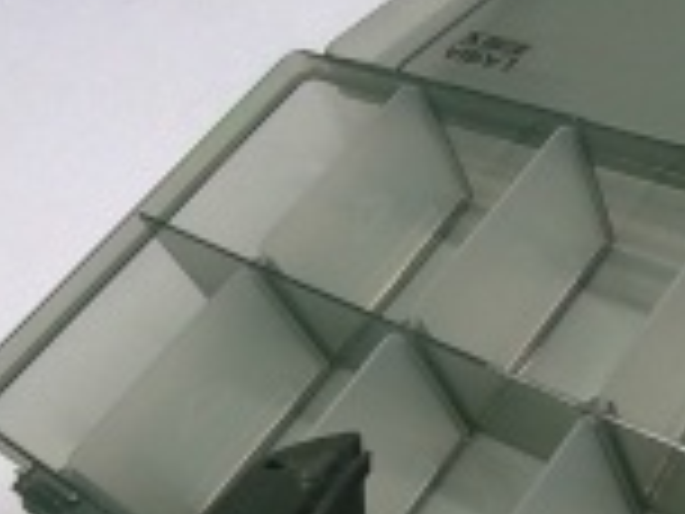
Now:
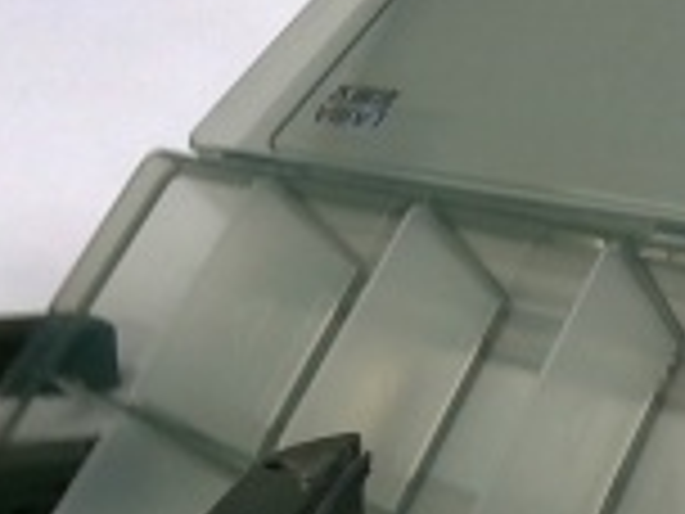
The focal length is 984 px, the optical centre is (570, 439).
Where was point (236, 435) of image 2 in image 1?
[335, 318]
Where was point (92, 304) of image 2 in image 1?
[214, 173]
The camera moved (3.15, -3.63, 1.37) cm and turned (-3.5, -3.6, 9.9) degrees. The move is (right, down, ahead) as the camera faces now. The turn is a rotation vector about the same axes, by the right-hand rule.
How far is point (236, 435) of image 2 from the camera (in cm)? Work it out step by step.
Match in image 1: (335, 318)
Lens distortion: small
With the camera's turn undone = (335, 318) rotated by (3.5, 3.6, -9.9) degrees = (375, 296)
Shift in x = 375 - 236 = 139 px
Pixels from centre = 375 - 570 = -195 px
Depth = (focal length * move right - pixels from centre * move ahead) / shift = (984 * 3.15 - (-195) * 1.37) / 139 = (3099.6 - (-267.15)) / 139 = 3366.75 / 139 = 24.2 cm
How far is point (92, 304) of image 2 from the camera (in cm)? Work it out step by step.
Match in image 1: (214, 173)
Lens distortion: small
With the camera's turn undone = (214, 173) rotated by (3.5, 3.6, -9.9) degrees = (232, 174)
Shift in x = 232 - 92 = 140 px
Pixels from centre = 232 - 570 = -338 px
Depth = (focal length * move right - pixels from centre * move ahead) / shift = (984 * 3.15 - (-338) * 1.37) / 140 = (3099.6 - (-463.06)) / 140 = 3562.66 / 140 = 25.4 cm
